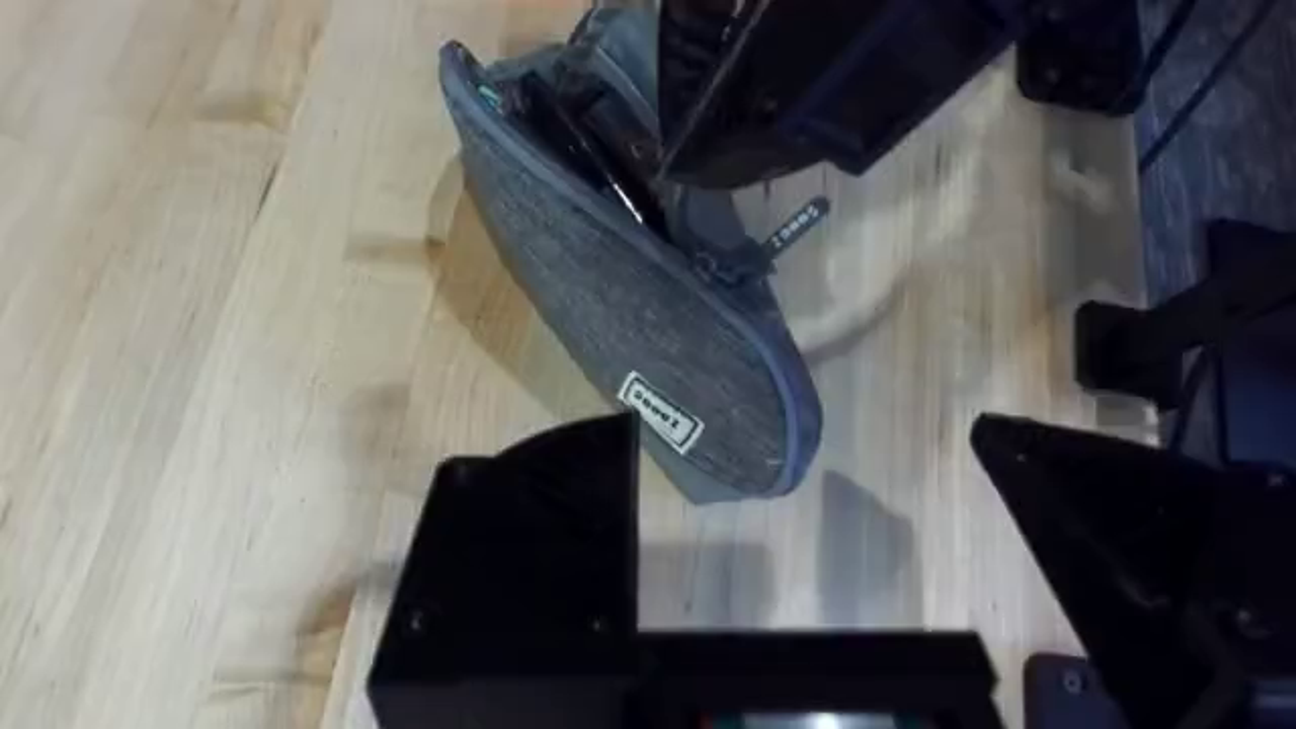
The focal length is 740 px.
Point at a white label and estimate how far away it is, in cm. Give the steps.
Position in the image: (673, 424)
Opposite edges: (625, 381), (696, 442)
Size in pixels = √((696 − 625)² + (442 − 381)²) = 94 px
Physical size ≈ 3.8 cm
Depth = focal length × physical size ÷ size in pixels = 740 × 3.8 ÷ 94 = 29.9 cm
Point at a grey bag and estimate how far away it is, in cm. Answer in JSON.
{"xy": [677, 341], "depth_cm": 27.7}
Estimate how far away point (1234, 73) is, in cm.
151.0
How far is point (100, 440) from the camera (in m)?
0.32
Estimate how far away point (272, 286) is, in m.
0.34
